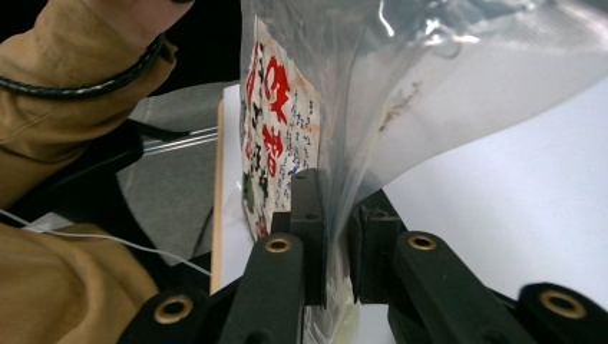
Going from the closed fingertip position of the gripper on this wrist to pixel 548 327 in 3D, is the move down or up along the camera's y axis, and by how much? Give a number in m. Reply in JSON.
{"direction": "down", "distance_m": 0.018}

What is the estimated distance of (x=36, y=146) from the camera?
304 mm

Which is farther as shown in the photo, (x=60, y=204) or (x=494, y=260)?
(x=60, y=204)

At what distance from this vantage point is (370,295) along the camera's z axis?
80 millimetres

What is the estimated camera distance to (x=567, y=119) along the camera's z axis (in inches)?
11.66

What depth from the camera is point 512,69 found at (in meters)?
0.291

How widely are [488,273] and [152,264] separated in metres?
0.362

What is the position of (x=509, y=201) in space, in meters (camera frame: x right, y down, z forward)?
(0.173, 0.025, 0.259)

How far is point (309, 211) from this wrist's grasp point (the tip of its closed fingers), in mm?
35

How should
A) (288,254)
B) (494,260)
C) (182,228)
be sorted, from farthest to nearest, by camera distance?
(182,228) → (494,260) → (288,254)

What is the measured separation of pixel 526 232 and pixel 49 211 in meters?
0.506

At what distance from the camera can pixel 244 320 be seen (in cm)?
4.8

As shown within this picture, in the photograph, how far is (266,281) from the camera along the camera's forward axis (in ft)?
0.187

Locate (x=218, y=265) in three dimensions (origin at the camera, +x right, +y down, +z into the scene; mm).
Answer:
(-76, 84, 277)

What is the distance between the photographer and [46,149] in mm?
315

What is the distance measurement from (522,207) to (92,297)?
37.4 centimetres

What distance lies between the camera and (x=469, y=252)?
0.242m

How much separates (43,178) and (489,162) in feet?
1.544

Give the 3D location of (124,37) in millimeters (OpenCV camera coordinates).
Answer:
(-139, -104, 239)

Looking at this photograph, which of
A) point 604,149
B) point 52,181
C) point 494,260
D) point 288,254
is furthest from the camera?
point 52,181

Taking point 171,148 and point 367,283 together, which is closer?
point 367,283

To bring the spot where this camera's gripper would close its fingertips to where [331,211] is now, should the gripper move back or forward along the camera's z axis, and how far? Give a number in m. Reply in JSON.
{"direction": "back", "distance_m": 0.032}

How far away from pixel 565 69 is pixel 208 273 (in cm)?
44.4

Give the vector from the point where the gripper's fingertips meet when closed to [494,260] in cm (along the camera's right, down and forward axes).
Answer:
(13.6, 6.1, 12.3)

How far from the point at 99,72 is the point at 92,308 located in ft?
0.657

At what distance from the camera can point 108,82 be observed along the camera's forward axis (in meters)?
0.271

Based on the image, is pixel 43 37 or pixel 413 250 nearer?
pixel 413 250
